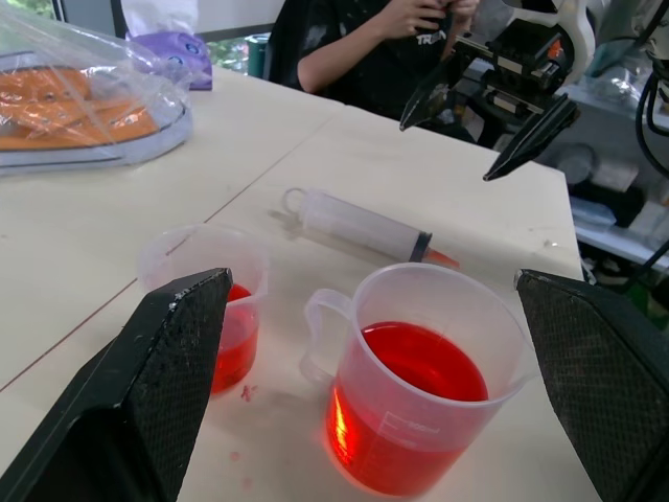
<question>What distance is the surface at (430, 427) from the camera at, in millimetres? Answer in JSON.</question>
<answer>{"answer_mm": 184}</answer>
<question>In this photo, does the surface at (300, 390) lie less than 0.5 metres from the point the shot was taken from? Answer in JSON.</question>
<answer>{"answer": true}</answer>
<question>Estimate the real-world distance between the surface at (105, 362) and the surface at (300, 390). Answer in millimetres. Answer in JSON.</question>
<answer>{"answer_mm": 222}</answer>
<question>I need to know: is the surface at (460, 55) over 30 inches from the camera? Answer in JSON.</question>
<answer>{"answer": false}</answer>
